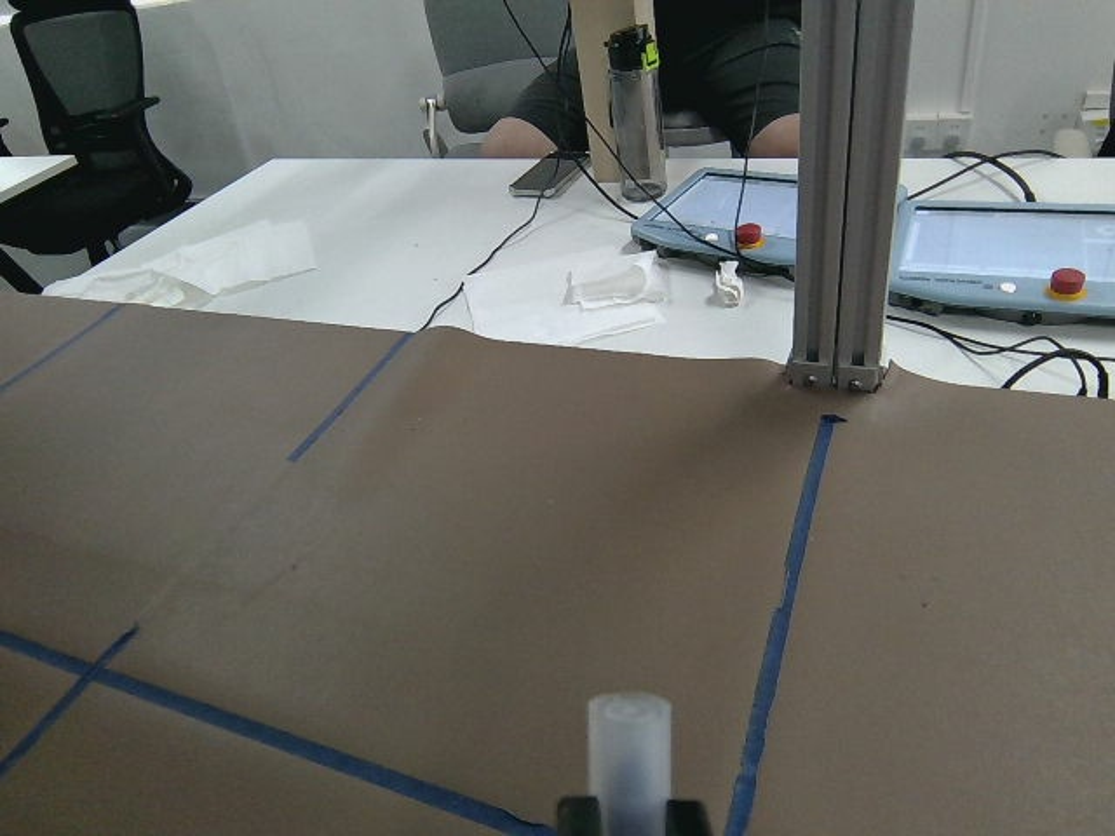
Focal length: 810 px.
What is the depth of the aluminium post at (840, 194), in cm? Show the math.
Actual size ≈ 5.9 cm
Opposite edges: (798, 192), (894, 197)
Size in the image = sqrt((894 - 798)^2 + (197 - 192)^2) = 96 px
Distance = focal length * actual size / size in the image = 810 * 5.9 / 96 = 49.8 cm
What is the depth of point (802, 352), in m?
0.60
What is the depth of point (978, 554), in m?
0.48
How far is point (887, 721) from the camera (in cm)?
40.6
